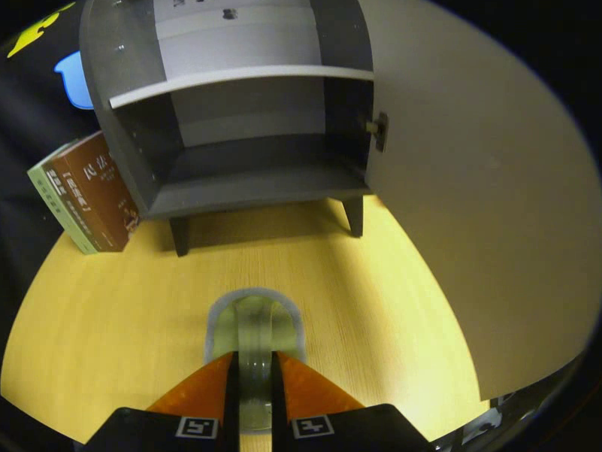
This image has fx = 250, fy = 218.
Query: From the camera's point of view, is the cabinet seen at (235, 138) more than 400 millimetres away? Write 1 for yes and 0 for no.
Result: 1
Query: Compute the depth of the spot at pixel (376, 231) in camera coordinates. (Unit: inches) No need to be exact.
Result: Around 18 inches.
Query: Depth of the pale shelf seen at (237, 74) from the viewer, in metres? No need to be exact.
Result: 0.22 metres from the camera.
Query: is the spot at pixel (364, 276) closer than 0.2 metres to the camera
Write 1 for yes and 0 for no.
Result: 0
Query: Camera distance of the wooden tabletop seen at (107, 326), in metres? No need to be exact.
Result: Roughly 0.27 metres.
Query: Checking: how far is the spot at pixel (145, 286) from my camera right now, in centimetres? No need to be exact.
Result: The spot at pixel (145, 286) sits about 34 centimetres away.
